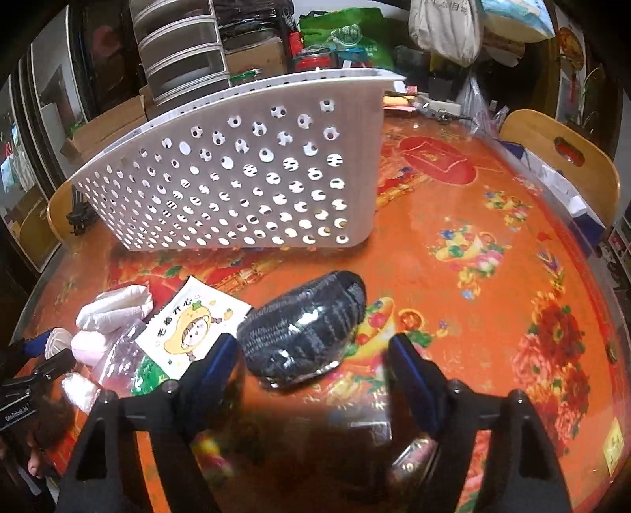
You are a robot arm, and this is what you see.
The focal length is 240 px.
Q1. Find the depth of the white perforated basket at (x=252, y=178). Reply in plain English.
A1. Somewhere near 126 mm.

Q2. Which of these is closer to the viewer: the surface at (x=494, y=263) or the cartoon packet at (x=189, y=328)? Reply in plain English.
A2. The cartoon packet at (x=189, y=328), by the look of it.

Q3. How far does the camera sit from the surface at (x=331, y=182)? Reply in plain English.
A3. Depth: 126 mm.

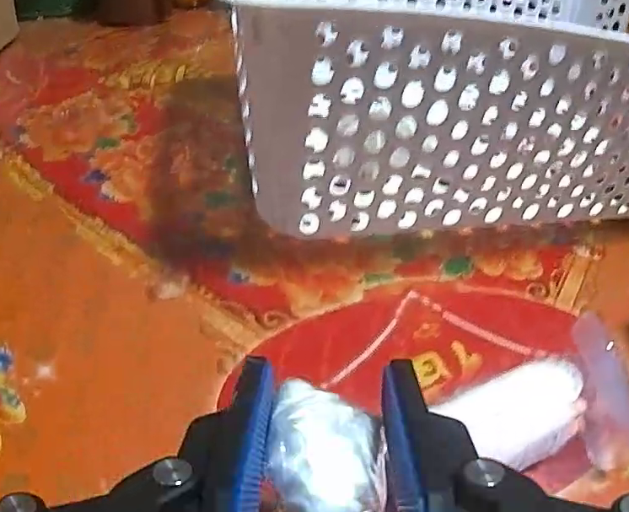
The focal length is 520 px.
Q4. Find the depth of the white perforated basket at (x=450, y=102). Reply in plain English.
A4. Somewhere near 208 mm.

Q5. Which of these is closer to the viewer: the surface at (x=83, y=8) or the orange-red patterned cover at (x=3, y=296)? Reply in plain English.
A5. The orange-red patterned cover at (x=3, y=296), by the look of it.

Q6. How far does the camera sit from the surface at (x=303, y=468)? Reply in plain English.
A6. Depth: 100 mm.

